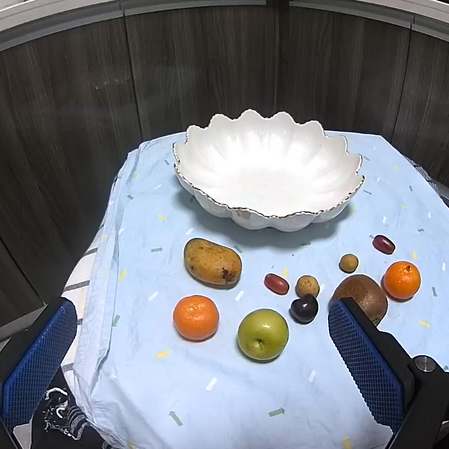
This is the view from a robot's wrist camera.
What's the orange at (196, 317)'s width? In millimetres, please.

44 millimetres

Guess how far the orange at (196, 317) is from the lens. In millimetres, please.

275 millimetres

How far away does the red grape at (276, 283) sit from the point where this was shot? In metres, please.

0.324 metres

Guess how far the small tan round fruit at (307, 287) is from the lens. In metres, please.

0.306 metres

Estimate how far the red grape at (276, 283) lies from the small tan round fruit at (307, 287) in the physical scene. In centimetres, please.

3.5 centimetres

